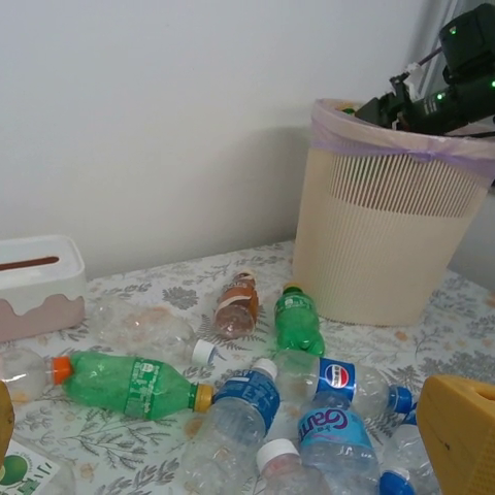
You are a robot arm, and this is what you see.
**width of the green bottle at pixel 138,387?**
5.9 cm

**In this image, which is closer: the tall beige bin or the green bottle at pixel 138,387?**
the green bottle

**Give me a length estimate for the green bottle at pixel 138,387.**
15.3 cm

**Before the grasp: does the tall beige bin fit within a 9 cm grip aperture?**
no

